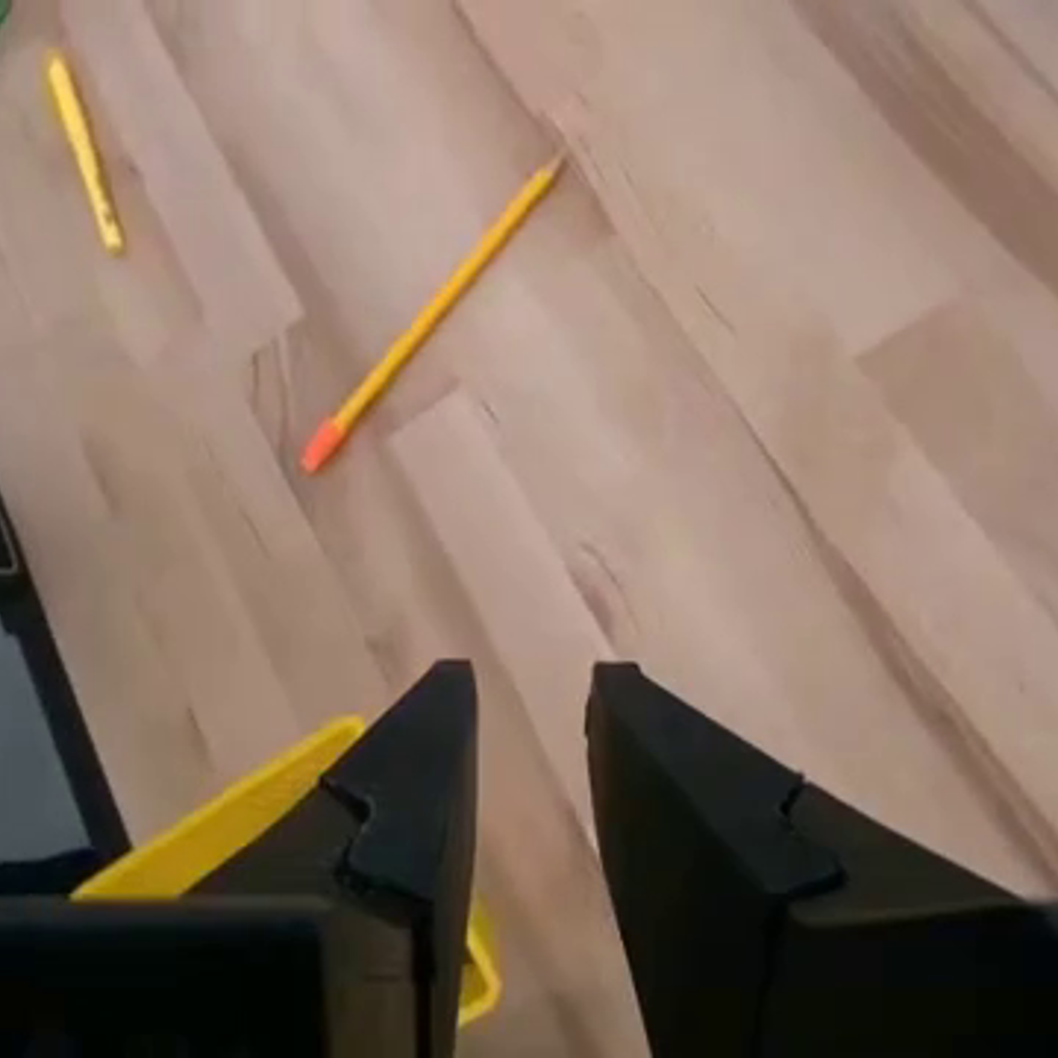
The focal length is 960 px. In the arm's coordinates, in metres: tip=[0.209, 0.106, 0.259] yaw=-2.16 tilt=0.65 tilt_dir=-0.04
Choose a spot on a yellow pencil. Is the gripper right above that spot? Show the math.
Yellow pencil: pixel (330, 436)
Where the gripper would land: (744, 706)
Error right in the image ≈ -0.174 m
Error up in the image ≈ 0.122 m
Image right, in the arm's axes = (cos(yaw), sin(yaw)) = (cos(-2.16), sin(-2.16)) = (-0.556, -0.831)
Image up, in the arm's axes = (-sin(yaw), cos(yaw)) = (0.831, -0.556)
Move = error right · image right + error up · image up = -0.174 · (-0.556, -0.831) + 0.122 · (0.831, -0.556) = (0.198, 0.077) m
Target = tip + move = (0.209, 0.106) + (0.198, 0.077) = (0.407, 0.183) m
Distance to move = √(0.198² + 0.077²) = 0.212 m
Lined up (within 0.02 m)? 0.212 ≥ 0.02, so no
